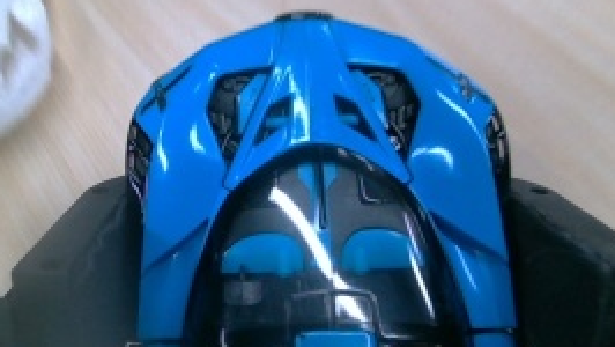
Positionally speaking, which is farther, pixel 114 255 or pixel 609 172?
pixel 609 172

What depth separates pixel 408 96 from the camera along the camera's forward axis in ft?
0.271

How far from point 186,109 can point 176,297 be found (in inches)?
1.16

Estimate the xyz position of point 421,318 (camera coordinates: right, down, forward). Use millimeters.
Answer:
(16, 20, 72)

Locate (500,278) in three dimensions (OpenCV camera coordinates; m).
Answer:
(0.028, 0.015, 0.076)

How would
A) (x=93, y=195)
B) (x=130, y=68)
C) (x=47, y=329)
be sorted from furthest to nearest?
(x=130, y=68), (x=93, y=195), (x=47, y=329)

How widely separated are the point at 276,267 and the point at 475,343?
30 millimetres

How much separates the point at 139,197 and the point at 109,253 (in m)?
0.013

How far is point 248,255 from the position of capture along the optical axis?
2.84 inches

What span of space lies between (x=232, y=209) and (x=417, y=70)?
0.038 m

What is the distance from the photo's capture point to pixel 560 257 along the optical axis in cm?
7.6

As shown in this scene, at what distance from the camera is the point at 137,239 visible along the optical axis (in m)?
0.084

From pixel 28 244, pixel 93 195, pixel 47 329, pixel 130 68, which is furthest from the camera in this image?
pixel 130 68

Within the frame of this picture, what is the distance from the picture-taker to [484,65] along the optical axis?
156 mm

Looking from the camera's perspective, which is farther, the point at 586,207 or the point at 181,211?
the point at 586,207

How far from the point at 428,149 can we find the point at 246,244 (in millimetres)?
32

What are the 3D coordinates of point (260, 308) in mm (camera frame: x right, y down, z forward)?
(-7, 19, 70)

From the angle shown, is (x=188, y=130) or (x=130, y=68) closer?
(x=188, y=130)

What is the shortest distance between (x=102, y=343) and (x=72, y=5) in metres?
0.140

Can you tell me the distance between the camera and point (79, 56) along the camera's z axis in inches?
6.28

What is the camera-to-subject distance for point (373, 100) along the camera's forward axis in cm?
8.1

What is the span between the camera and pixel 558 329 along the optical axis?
7.8cm

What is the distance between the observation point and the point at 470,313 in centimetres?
7.4
